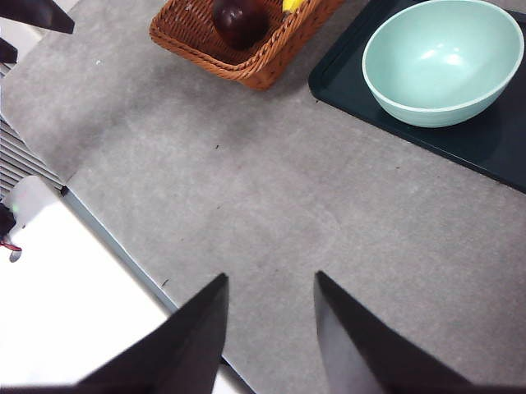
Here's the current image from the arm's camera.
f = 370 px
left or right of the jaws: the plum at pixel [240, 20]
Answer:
The answer is left.
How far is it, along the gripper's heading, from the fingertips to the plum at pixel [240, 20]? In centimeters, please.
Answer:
About 37.0 cm along the axis.
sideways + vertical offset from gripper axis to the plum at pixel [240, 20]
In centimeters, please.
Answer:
Go 3.4 cm to the left and 10.6 cm up.
